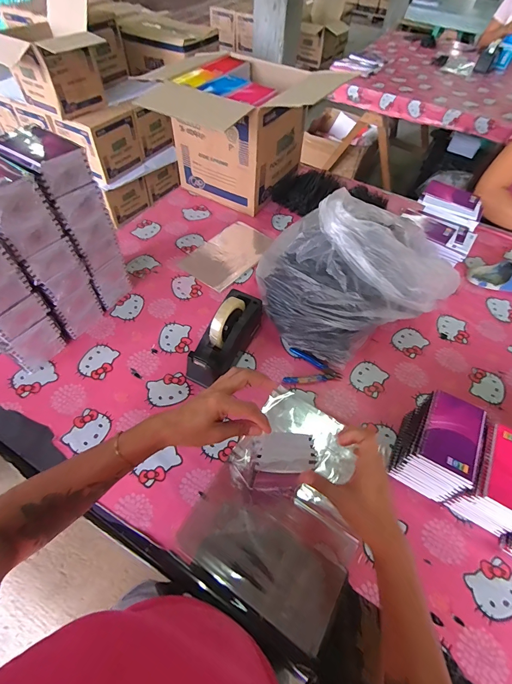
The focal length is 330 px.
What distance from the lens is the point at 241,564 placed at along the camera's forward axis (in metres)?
0.53

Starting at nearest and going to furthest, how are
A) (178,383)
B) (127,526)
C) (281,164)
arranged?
(127,526), (178,383), (281,164)

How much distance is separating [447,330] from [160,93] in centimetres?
99.0

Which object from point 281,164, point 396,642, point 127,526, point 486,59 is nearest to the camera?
point 396,642

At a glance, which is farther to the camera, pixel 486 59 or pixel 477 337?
pixel 486 59

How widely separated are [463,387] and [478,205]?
1.572ft

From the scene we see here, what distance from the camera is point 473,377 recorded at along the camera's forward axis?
2.394 feet

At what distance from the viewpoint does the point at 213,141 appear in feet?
3.07

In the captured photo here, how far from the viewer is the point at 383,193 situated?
111.8cm

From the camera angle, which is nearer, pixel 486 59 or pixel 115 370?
pixel 115 370

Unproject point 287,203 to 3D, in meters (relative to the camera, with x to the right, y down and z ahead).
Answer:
(0.100, -0.441, 1.048)

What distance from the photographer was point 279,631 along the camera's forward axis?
0.47 m

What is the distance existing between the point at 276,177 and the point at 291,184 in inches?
2.11

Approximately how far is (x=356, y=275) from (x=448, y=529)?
1.535 feet

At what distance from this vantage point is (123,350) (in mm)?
729

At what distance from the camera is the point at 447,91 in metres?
1.81

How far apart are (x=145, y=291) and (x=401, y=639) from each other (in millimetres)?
787

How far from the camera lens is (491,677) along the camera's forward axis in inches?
17.97

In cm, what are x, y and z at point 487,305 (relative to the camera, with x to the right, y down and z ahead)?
(60.5, -9.5, 86.2)

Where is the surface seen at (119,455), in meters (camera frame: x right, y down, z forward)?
(-0.166, 0.137, 0.399)

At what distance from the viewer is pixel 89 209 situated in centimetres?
62.0

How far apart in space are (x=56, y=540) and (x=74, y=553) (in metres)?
0.19

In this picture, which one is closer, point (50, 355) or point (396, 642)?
point (396, 642)
